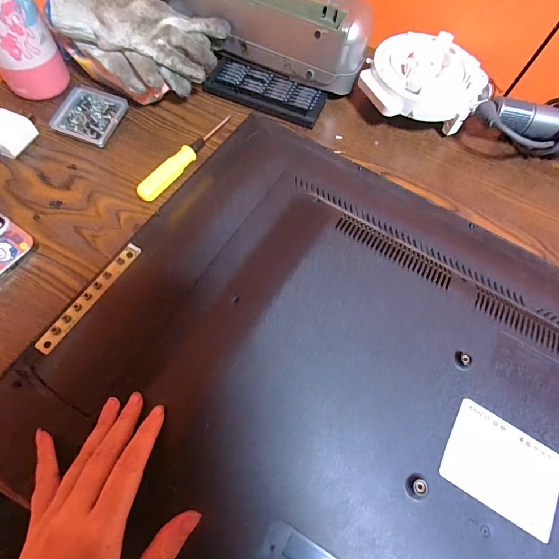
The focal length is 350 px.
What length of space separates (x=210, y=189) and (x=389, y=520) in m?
0.324

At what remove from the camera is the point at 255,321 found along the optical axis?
28.0 centimetres

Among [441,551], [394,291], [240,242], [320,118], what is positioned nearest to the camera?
[441,551]

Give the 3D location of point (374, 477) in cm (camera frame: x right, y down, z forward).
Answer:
(6.4, 13.4, 23.4)

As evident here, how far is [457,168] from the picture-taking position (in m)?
0.451

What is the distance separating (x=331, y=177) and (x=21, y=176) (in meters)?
0.344

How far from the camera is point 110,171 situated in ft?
1.307

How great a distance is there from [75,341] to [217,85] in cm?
36.4

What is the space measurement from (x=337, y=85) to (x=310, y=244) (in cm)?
27.1

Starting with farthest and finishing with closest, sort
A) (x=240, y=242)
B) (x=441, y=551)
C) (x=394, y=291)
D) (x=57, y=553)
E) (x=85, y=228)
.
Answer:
(x=85, y=228) > (x=240, y=242) > (x=394, y=291) > (x=441, y=551) > (x=57, y=553)

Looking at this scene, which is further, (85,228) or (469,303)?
(85,228)

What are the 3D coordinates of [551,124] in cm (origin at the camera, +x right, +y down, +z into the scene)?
(34.2, -19.5, 43.5)

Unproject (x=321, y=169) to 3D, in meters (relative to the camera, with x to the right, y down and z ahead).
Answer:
(0.045, -0.120, 0.376)

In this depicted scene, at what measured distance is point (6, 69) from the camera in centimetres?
38.7

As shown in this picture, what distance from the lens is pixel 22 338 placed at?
31.8 centimetres

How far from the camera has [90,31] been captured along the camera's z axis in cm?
38.7

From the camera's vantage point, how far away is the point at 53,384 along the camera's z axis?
27.2 cm

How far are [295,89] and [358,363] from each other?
375 millimetres

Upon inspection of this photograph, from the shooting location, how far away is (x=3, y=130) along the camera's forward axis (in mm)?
381

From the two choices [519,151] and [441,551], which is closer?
[441,551]

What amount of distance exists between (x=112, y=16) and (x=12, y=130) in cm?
16.7

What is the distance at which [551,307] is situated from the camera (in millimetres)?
323

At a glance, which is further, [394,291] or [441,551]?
[394,291]
